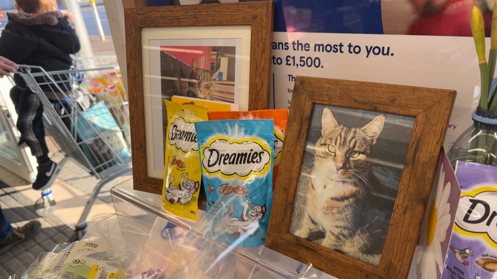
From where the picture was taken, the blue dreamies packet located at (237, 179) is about 0.48 metres away.
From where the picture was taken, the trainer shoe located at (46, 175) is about 1.20 metres away.
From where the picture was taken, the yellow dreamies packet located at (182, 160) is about 0.53 metres away.
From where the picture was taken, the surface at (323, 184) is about 0.43 metres away.
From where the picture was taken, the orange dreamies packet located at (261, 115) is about 0.48 metres away.
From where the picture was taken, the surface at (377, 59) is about 0.45 metres away.
